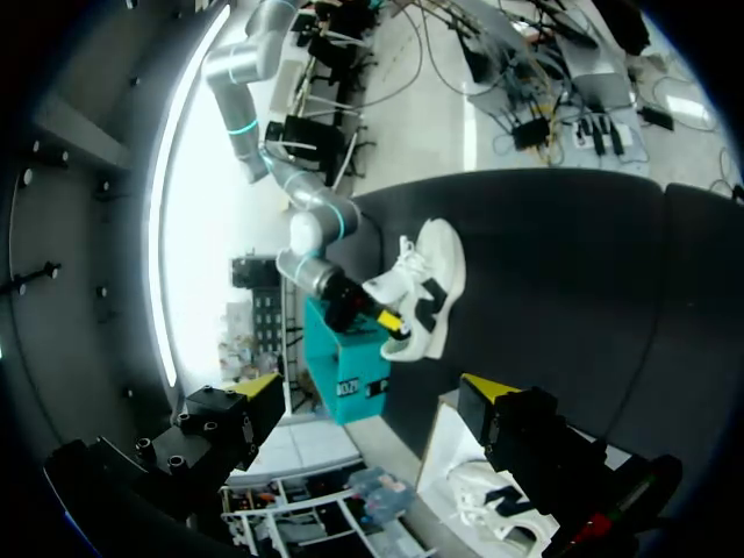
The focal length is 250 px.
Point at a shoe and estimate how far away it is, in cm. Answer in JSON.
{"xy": [424, 281], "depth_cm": 44.4}
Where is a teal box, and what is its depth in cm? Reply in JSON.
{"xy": [350, 372], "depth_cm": 60.6}
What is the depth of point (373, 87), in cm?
220.9
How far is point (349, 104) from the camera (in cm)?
279.9
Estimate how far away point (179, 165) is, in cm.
218.9
